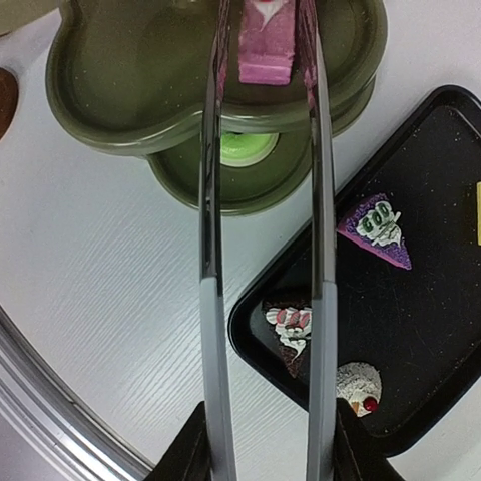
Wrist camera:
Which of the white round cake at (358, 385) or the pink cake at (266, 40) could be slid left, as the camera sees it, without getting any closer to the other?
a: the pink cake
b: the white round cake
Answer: a
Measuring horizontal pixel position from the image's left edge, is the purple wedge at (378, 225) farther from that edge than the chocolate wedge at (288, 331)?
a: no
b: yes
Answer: b
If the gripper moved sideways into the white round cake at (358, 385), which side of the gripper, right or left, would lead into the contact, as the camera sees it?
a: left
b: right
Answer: b
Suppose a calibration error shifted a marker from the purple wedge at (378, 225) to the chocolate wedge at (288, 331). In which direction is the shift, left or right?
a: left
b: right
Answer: a
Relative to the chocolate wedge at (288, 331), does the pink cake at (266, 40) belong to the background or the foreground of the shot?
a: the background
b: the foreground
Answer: b
